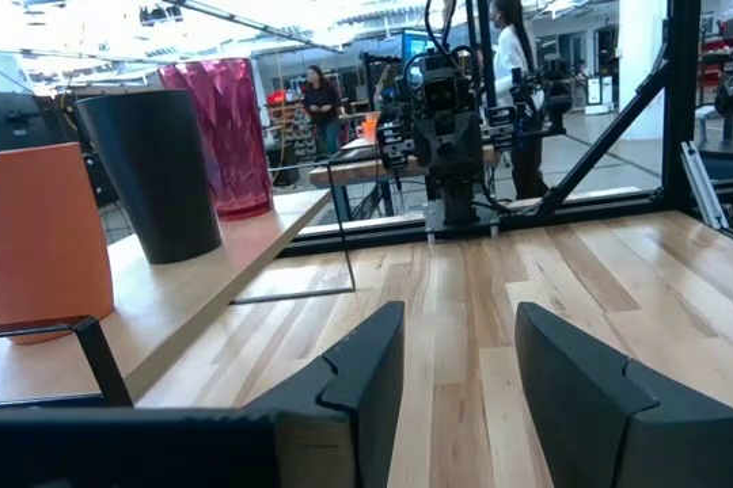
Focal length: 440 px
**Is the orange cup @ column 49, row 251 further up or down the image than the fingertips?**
up

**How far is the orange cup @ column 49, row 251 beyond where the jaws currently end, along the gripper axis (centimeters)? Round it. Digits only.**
12

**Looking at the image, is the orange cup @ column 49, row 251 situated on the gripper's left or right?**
left

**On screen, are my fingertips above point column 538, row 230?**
no

